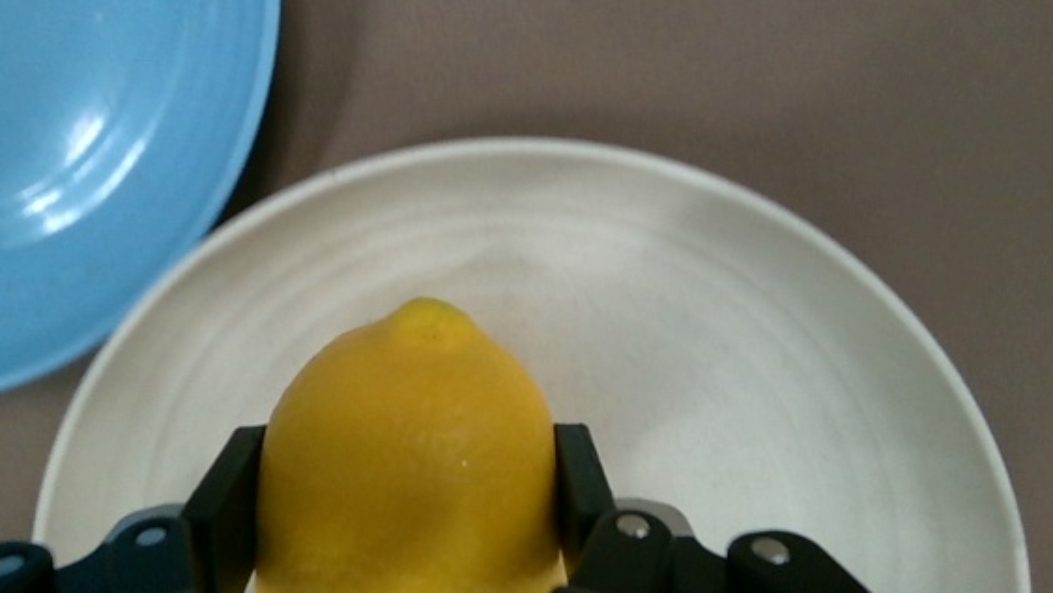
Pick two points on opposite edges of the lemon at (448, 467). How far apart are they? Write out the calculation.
Actual size ≈ 5.5 cm
Opposite edges: (260, 467), (554, 467)
Size in the image = 554 - 260 = 294 px
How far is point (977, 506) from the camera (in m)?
0.15
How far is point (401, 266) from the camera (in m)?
0.18
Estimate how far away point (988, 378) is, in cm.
18.1
